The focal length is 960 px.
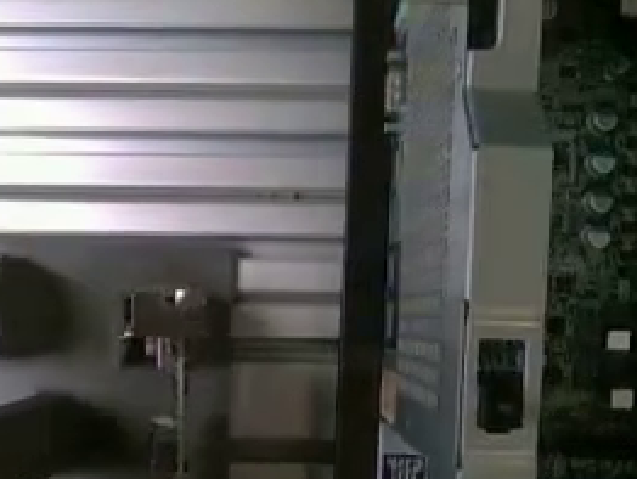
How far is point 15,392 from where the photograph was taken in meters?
0.358

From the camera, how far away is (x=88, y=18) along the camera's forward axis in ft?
1.254

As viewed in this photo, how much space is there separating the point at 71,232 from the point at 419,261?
159 mm

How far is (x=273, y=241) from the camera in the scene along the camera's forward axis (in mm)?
377

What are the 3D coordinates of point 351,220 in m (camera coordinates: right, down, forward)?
(0.012, -0.006, 0.360)

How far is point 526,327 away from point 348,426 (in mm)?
161

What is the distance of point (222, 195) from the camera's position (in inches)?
14.90

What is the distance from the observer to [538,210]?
207 millimetres

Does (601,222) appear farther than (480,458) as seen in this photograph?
Yes

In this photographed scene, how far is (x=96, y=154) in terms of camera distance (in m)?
0.378

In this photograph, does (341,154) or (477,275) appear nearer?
(477,275)

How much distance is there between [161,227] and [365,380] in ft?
0.326

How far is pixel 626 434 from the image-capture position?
1.172ft

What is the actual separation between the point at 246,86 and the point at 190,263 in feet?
0.236

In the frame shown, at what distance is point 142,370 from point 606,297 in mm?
175

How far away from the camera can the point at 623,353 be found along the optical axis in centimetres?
35.5

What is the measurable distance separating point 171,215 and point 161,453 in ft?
0.364

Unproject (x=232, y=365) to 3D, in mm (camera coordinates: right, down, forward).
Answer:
(-34, 50, 372)

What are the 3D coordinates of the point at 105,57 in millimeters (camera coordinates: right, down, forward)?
(-83, -70, 381)

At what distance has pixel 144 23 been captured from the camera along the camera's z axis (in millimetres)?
383

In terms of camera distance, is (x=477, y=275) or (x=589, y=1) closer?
(x=477, y=275)
